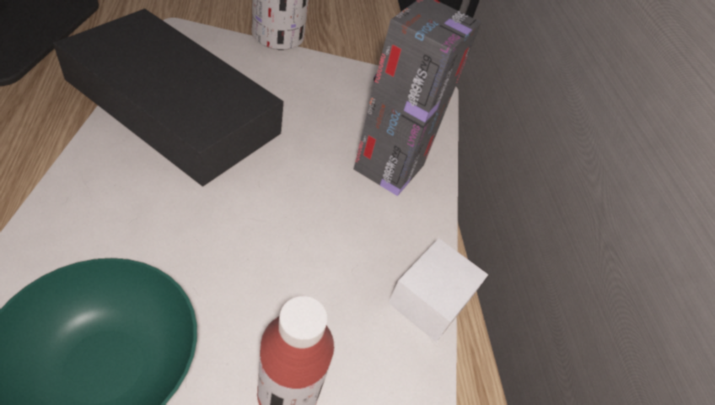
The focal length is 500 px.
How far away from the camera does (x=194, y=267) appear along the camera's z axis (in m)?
0.486

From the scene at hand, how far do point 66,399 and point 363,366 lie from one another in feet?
0.787

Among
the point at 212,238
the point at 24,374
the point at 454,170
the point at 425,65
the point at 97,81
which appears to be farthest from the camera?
the point at 454,170

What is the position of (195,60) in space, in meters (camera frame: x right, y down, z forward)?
(-0.194, -0.170, 0.601)

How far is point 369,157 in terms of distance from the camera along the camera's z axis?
1.895 feet

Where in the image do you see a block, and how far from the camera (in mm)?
[437,288], 468 mm

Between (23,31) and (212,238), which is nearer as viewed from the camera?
(212,238)

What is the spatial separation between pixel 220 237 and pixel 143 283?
0.097m

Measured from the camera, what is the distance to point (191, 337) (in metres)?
0.399

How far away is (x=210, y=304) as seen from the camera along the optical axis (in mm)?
465

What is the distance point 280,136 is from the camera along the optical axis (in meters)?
0.621

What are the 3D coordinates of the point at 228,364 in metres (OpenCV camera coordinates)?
(-0.111, 0.139, 0.433)

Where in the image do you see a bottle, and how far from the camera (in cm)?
(295, 354), 32.8 cm

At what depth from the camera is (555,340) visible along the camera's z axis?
0.907m

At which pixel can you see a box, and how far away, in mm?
(171, 93), 558 mm

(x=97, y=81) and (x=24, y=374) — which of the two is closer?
(x=24, y=374)

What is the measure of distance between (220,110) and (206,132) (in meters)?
0.038

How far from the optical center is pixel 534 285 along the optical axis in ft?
3.214

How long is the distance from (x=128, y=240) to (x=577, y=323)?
0.711m

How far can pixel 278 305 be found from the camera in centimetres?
47.7
